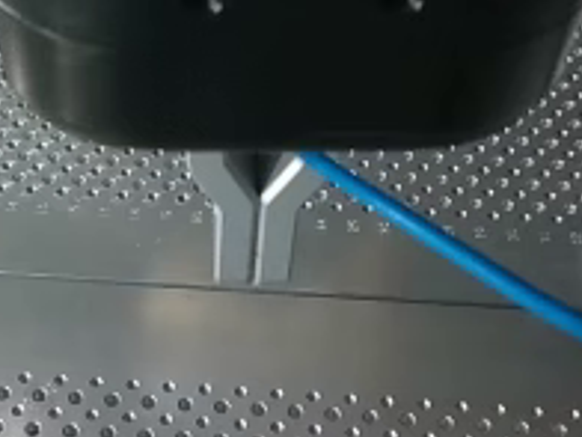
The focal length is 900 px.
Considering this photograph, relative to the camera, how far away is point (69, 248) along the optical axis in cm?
54.7

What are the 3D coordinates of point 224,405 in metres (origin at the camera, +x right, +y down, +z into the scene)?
(-0.037, 0.103, 0.494)

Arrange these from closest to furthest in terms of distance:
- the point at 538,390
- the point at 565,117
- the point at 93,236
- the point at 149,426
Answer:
the point at 149,426, the point at 538,390, the point at 93,236, the point at 565,117

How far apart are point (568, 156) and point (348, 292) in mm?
202

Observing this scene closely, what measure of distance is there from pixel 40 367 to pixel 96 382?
0.108ft

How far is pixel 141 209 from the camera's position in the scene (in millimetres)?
574

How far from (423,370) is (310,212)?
0.420 ft

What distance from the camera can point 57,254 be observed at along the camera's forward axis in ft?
1.78

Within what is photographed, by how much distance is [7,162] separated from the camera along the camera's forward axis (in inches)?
23.14

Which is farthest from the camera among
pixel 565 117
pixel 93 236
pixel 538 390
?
pixel 565 117

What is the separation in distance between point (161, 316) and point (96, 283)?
1.80 inches

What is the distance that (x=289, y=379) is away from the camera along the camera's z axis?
0.51 meters

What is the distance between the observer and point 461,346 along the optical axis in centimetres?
53.4

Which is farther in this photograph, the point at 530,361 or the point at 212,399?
the point at 530,361

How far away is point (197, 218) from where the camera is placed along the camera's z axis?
0.57 metres

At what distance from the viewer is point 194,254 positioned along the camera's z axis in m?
0.56

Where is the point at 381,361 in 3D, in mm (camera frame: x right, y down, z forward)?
(51, 81, 521)

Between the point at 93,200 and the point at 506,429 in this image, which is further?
the point at 93,200

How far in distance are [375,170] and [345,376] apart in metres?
0.16

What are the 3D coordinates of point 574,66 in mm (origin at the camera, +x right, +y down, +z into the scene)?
(211, -114, 709)

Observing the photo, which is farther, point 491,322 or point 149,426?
point 491,322

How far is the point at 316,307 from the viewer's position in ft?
1.77

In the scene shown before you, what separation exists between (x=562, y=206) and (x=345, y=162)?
0.466ft
